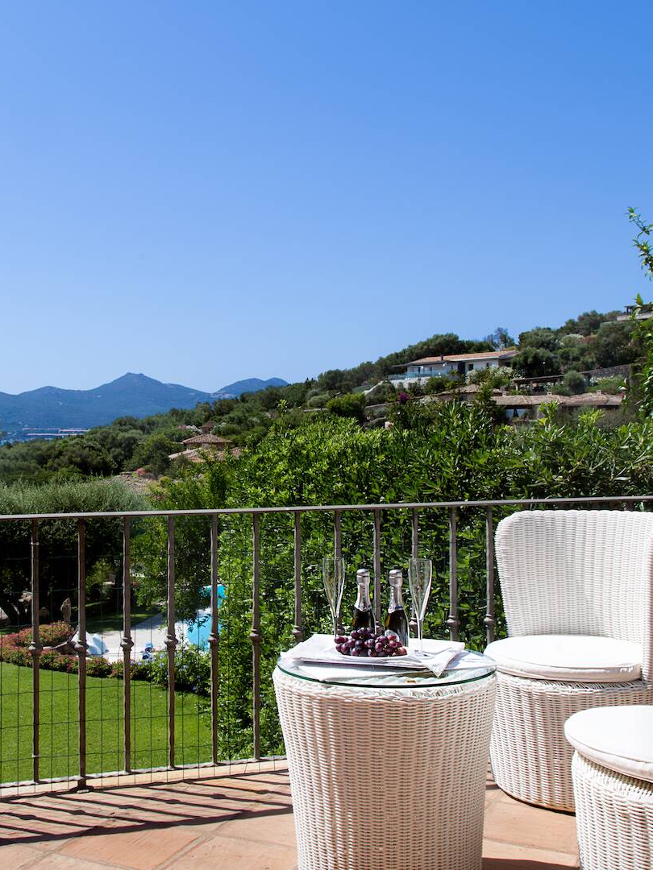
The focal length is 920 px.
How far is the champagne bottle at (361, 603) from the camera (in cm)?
258.6
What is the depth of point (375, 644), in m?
2.424
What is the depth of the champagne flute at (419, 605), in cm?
259.6
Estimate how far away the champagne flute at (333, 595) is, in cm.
266.4
